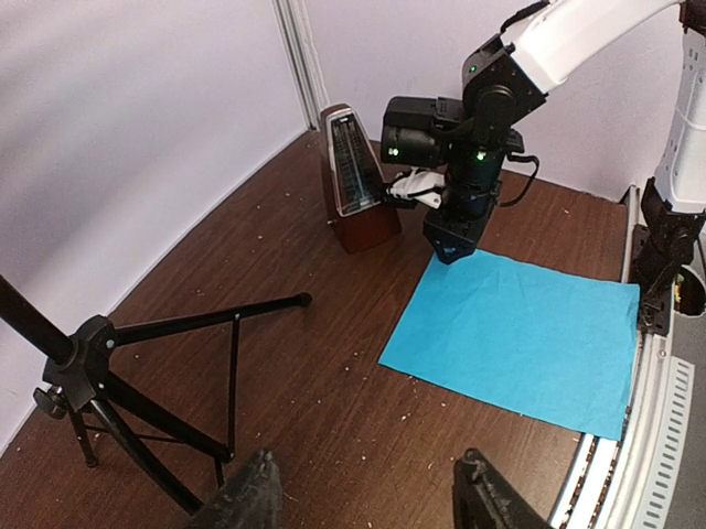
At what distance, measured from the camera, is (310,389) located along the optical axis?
0.42 m

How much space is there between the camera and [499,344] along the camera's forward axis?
0.41 metres

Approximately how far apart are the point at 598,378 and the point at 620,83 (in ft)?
1.48

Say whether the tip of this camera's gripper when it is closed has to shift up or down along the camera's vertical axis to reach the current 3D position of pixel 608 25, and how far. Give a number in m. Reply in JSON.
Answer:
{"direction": "up", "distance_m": 0.249}

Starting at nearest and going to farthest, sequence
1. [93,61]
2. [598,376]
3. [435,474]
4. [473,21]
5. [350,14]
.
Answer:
[435,474] → [598,376] → [93,61] → [473,21] → [350,14]

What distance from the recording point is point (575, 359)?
38.0 centimetres

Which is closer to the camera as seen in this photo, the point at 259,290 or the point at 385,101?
the point at 259,290

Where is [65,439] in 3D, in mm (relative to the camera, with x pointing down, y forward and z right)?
(249, 403, -453)

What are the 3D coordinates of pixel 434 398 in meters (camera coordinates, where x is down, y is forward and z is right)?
(0.134, 0.387, 0.079)

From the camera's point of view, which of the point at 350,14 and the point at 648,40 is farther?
the point at 350,14

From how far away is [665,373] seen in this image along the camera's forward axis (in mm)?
336

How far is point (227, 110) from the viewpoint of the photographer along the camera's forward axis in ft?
2.18

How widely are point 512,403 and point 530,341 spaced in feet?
0.28

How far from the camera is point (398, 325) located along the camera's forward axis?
454 mm

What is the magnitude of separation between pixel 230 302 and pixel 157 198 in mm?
264

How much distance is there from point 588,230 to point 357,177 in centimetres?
36.1

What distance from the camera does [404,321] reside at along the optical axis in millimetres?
458

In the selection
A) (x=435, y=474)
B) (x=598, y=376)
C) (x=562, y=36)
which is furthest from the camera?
(x=598, y=376)

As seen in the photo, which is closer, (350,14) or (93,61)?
(93,61)

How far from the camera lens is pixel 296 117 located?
0.82 m

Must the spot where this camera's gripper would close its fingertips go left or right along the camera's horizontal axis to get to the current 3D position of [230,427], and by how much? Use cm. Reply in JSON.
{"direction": "left", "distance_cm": 14.0}

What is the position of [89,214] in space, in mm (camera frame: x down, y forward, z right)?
(-102, 495, -450)

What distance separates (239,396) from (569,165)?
2.185 ft

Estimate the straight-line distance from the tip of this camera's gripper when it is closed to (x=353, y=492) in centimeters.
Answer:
29.4

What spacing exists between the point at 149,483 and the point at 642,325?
646 millimetres

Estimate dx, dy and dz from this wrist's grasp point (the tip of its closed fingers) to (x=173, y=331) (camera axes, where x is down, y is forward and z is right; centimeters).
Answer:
(-0.9, 17.7, -15.2)

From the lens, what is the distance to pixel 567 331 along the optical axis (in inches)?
15.94
